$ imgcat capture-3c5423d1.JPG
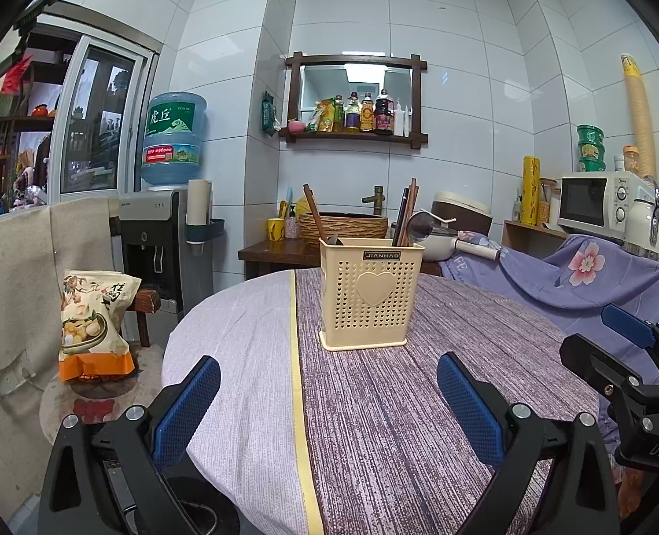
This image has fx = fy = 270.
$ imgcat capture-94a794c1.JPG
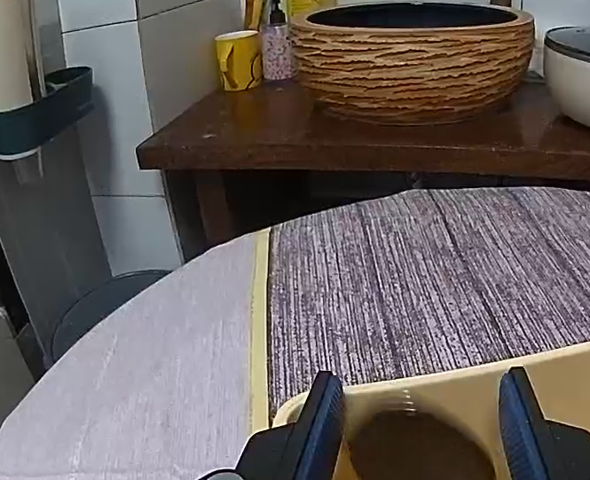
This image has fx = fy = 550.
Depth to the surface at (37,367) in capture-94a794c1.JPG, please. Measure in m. 0.821 m.
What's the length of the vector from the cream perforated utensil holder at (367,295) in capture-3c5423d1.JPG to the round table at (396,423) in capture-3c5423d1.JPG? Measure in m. 0.176 m.
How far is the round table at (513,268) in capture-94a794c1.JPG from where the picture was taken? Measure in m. 0.421 m.
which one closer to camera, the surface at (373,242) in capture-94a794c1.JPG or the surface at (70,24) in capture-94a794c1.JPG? The surface at (373,242) in capture-94a794c1.JPG.
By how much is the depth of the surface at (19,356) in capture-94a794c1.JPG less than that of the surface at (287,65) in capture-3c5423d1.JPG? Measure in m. 0.435 m.
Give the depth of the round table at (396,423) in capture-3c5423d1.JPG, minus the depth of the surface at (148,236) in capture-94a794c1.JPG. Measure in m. -0.733 m.
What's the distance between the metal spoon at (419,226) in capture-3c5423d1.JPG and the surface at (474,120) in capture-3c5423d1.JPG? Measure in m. 1.287 m.
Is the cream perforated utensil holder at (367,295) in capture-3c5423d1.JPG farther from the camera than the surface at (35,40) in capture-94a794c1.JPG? No.
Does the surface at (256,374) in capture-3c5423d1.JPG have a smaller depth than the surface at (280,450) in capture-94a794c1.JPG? No.
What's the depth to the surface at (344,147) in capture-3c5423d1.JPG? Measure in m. 1.330 m.
